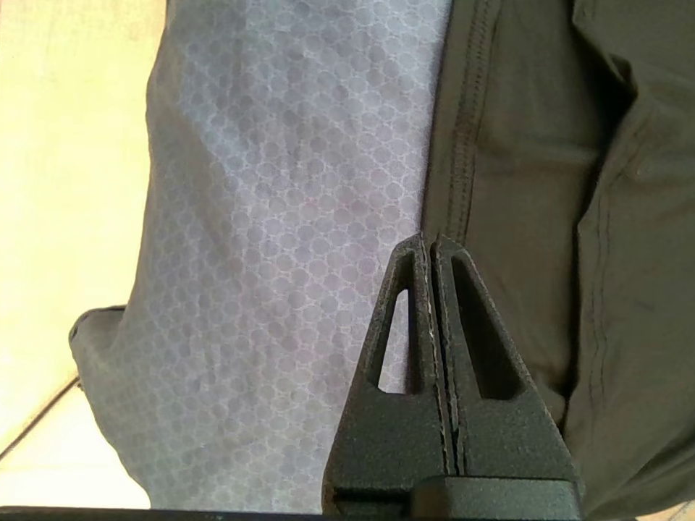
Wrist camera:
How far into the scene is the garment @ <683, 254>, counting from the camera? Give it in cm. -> The depth is 20.1 cm.
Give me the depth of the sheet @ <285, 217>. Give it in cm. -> I'd estimate 18.4 cm.
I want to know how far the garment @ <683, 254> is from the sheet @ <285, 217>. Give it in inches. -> Looks like 7.0 in.
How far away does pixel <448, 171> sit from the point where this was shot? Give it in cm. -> Somewhere near 17.4 cm.
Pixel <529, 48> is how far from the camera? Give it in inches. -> It's roughly 7.2 in from the lens.
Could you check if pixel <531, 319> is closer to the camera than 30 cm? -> yes
